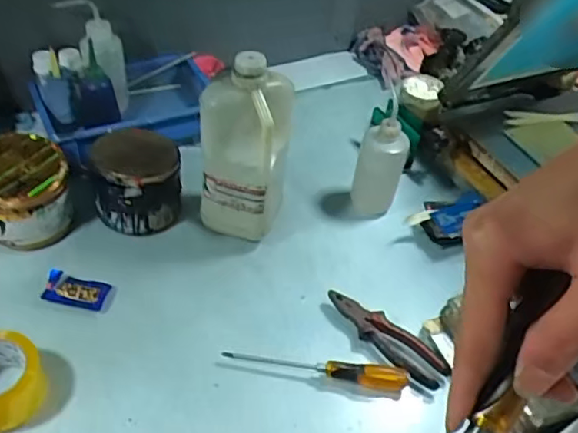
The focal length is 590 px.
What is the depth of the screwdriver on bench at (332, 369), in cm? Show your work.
Edges: (222, 356), (408, 378)
Physical span parallel to the image plane ≈ 24.7 cm
Apparent span = √((408 - 222)² + (378 - 356)²) = 187 px
Depth = focal length × physical span / apparent span = 590 × 24.7 / 187 = 77.9 cm
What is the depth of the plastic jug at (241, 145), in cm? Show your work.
Edges: (253, 50), (232, 236)
Physical span parallel to the image plane ≈ 27.5 cm
Apparent span = √((253 - 232)² + (236 - 50)²) = 187 px
Depth = focal length × physical span / apparent span = 590 × 27.5 / 187 = 86.8 cm
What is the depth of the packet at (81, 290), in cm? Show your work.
Edges: (46, 283), (106, 300)
Physical span parallel to the image plane ≈ 8.9 cm
Apparent span = √((106 - 46)² + (300 - 283)²) = 62 px
Depth = focal length × physical span / apparent span = 590 × 8.9 / 62 = 84.7 cm
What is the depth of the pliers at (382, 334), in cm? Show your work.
Edges: (328, 290), (447, 378)
Physical span parallel to the image plane ≈ 20.7 cm
Apparent span = √((447 - 328)² + (378 - 290)²) = 148 px
Depth = focal length × physical span / apparent span = 590 × 20.7 / 148 = 82.5 cm
